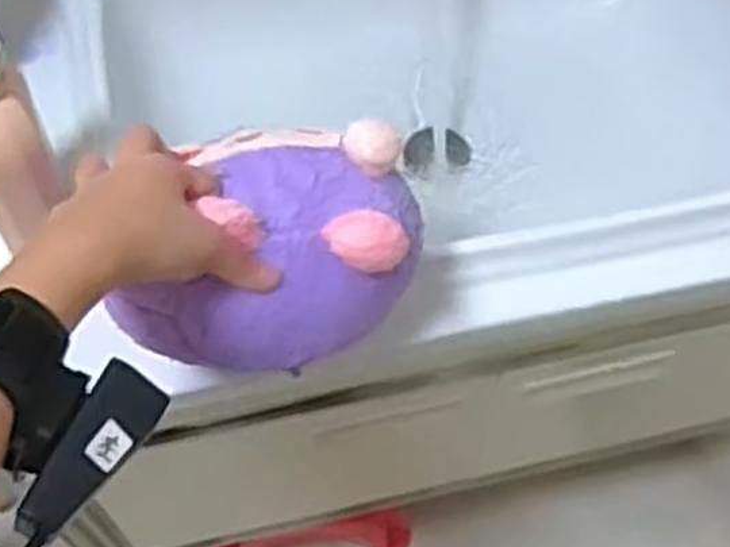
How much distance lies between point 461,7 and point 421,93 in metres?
0.08

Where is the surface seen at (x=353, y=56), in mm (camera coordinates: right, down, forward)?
(-11, -188, 844)

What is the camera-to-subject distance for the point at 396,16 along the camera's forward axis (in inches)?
33.33

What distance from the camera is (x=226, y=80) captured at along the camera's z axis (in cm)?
81.2

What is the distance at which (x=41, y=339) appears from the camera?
360mm

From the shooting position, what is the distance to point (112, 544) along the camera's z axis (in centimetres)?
96.4

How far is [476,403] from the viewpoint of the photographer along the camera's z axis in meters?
1.26

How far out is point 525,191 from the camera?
81.4cm

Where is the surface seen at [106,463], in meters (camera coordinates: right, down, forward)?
(-0.098, 0.071, 0.382)

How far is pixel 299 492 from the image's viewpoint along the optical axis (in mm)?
1208

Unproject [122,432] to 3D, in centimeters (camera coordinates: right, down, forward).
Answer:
(-9.4, 6.1, 38.8)

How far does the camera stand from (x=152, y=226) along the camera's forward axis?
1.404 feet

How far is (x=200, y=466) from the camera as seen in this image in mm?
1203
